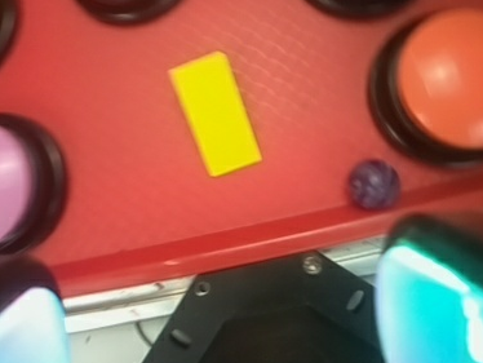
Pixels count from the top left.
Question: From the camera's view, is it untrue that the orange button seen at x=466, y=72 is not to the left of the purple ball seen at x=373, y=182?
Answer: No.

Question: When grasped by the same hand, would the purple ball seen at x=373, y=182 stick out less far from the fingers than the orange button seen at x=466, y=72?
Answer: Yes.

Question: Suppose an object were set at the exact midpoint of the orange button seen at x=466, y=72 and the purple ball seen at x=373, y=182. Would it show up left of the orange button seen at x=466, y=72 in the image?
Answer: Yes.

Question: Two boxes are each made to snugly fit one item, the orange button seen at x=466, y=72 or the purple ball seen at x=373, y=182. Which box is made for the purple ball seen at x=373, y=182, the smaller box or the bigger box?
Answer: The smaller box.

